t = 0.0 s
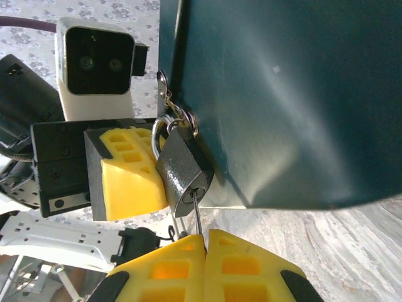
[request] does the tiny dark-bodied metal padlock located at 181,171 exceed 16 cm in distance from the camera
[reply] no
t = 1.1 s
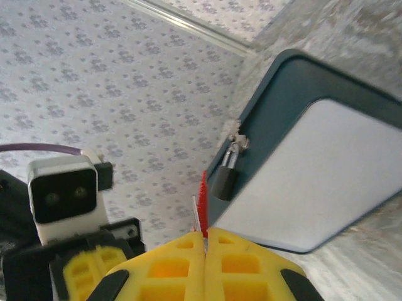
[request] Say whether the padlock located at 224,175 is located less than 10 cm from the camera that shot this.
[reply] no
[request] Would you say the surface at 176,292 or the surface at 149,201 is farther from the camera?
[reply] The surface at 149,201 is further away.
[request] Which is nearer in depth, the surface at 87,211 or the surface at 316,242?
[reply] The nearer one is the surface at 87,211.
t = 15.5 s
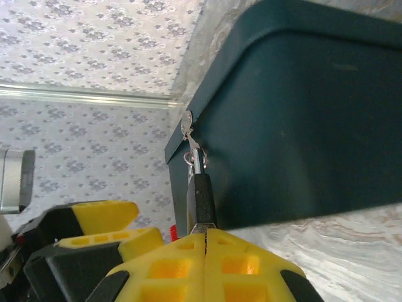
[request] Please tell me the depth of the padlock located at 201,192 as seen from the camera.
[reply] Around 10.5 cm.
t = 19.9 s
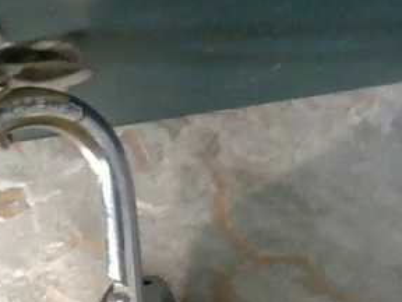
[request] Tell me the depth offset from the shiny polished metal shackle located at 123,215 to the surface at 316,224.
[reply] It's 2.5 cm farther away.
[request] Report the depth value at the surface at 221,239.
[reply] Depth: 9.9 cm.
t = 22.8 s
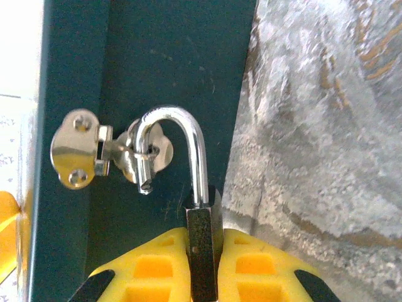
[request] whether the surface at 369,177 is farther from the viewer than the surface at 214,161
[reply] no
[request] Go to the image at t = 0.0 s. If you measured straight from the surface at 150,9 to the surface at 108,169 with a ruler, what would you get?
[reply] Best guess: 69.0 cm.
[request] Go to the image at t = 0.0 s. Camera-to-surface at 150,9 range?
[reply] I'd say 67.5 cm.
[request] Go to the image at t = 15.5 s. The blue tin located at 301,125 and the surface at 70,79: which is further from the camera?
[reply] The surface at 70,79 lies farther out.
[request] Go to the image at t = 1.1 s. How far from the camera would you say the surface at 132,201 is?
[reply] It's about 74.8 cm away.
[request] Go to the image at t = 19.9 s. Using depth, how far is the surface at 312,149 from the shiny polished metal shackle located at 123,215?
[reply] Around 4.1 cm.
